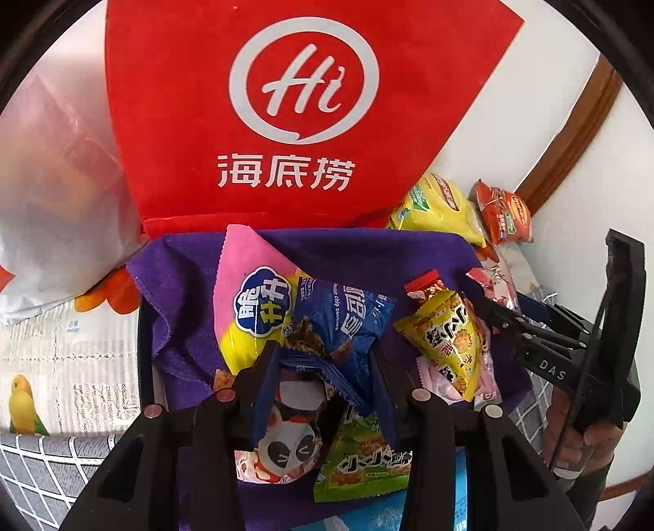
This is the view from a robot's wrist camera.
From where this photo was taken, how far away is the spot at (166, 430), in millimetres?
Looking through the camera, the spot at (166, 430) is about 57 millimetres away.

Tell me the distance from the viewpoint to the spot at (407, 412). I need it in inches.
Along the camera's viewing axis, the spot at (407, 412) is 2.7 inches out.

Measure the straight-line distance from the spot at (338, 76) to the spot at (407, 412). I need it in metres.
In the real scene, the spot at (338, 76) and the spot at (407, 412) are separated by 0.160 metres, point to point.

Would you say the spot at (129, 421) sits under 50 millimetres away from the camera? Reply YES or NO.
NO

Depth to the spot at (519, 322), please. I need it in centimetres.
The spot at (519, 322) has a depth from the camera of 14.0 centimetres.

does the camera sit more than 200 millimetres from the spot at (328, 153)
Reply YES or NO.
NO

